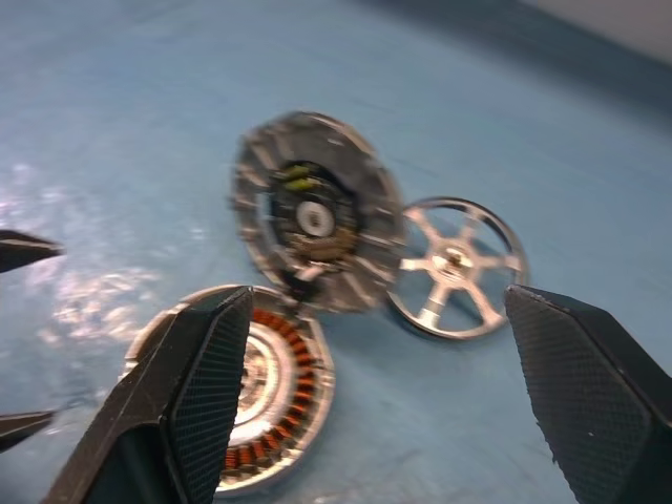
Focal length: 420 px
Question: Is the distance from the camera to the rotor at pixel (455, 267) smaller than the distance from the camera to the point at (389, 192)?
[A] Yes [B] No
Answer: [B] No

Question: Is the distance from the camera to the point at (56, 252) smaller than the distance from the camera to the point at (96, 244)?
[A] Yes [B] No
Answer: [A] Yes

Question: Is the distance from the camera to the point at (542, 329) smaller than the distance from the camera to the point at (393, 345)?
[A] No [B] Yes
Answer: [B] Yes

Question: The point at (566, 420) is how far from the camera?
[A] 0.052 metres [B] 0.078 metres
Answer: [B] 0.078 metres

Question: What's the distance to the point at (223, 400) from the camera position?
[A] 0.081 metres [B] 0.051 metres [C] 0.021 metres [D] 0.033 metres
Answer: [A] 0.081 metres

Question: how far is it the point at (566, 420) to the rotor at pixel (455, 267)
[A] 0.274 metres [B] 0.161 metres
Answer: [B] 0.161 metres

